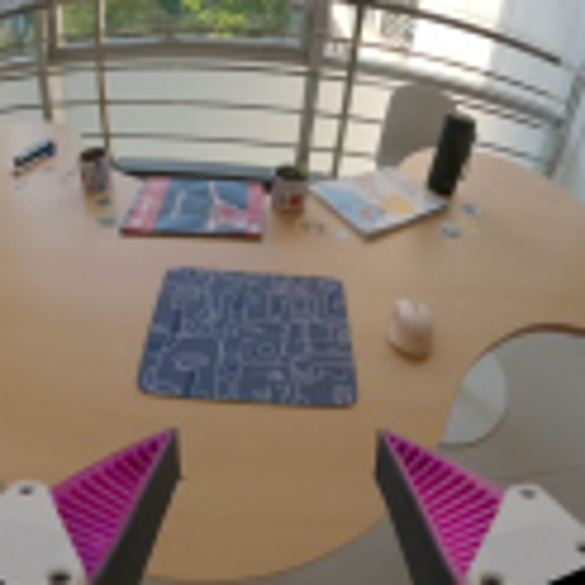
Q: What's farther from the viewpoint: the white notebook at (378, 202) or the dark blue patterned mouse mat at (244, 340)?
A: The white notebook.
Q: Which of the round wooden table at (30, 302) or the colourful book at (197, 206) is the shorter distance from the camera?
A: The round wooden table.
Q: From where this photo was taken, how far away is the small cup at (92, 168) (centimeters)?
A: 81.8 centimeters.
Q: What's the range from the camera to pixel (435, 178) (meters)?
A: 0.999 meters.
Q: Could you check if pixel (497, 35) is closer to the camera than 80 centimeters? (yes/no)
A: No.
